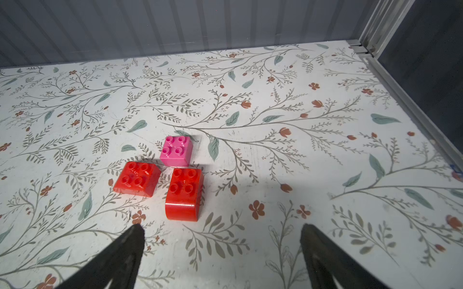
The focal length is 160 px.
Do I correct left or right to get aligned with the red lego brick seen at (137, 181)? Left.
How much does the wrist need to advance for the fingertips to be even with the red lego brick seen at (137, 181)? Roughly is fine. 3 in.
